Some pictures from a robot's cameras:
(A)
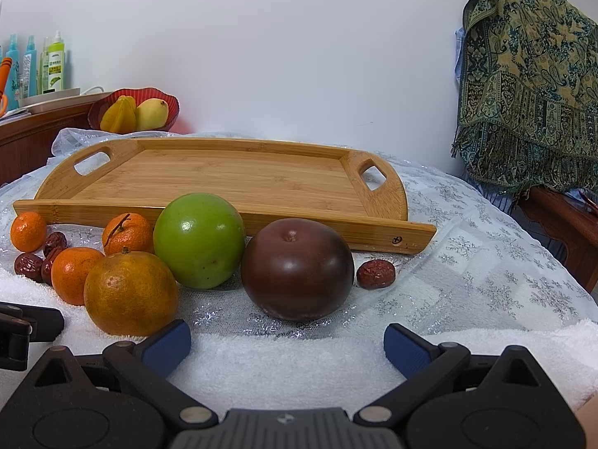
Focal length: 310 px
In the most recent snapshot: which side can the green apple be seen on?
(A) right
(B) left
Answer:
B
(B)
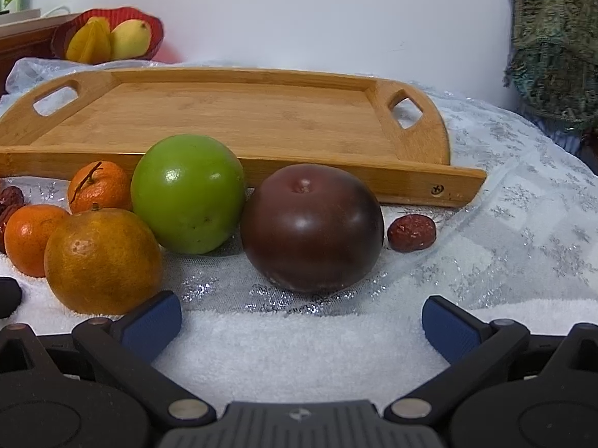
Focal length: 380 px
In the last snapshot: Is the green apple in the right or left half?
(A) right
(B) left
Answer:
B
